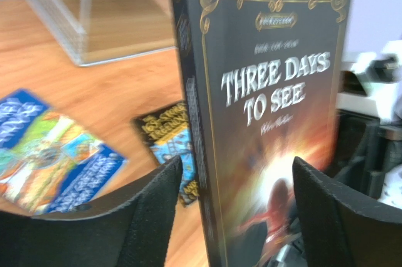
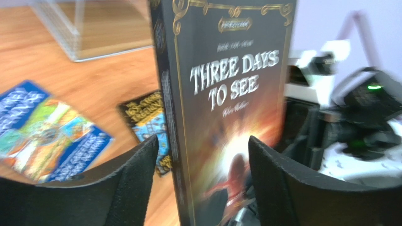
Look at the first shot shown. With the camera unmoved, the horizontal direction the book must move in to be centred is right.
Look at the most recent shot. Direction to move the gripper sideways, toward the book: left.
